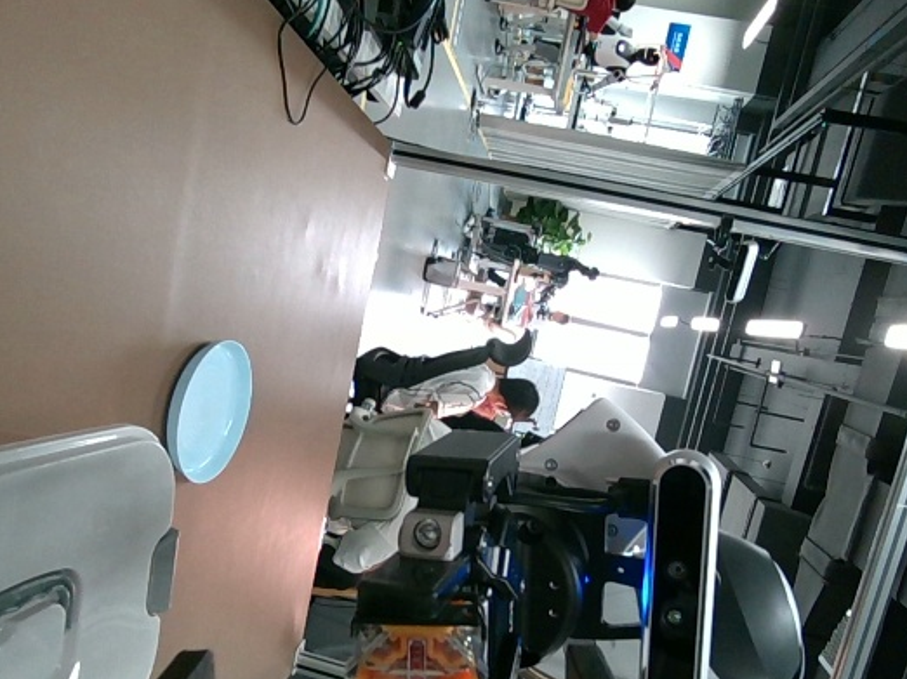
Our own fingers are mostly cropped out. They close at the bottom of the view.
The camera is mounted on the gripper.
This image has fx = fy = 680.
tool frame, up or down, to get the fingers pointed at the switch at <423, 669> Down
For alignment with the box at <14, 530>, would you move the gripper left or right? Left
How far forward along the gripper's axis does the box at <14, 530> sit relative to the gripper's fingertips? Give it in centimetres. 18.9 centimetres
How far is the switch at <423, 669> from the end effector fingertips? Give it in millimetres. 125 millimetres
